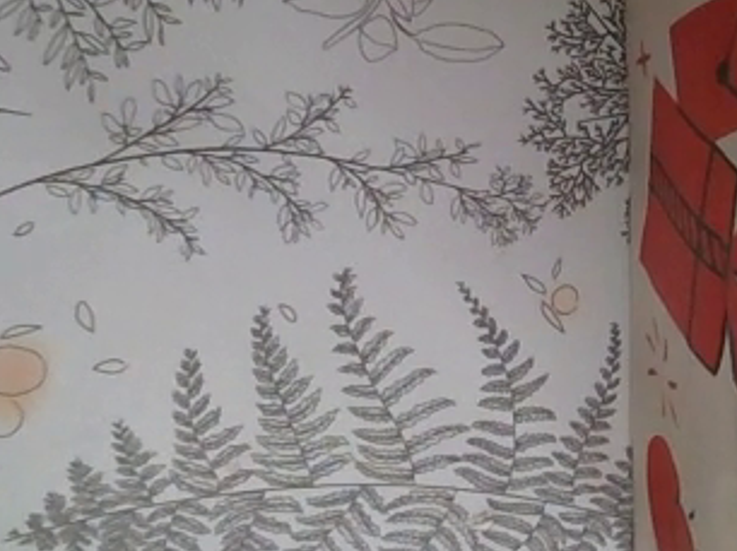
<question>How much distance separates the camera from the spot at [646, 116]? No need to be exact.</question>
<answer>21cm.</answer>
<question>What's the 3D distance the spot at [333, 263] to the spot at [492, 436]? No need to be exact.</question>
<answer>6cm.</answer>
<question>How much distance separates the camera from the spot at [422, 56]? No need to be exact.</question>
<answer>20cm.</answer>
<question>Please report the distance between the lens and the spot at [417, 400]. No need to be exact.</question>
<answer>22cm.</answer>
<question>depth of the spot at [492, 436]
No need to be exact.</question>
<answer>23cm.</answer>
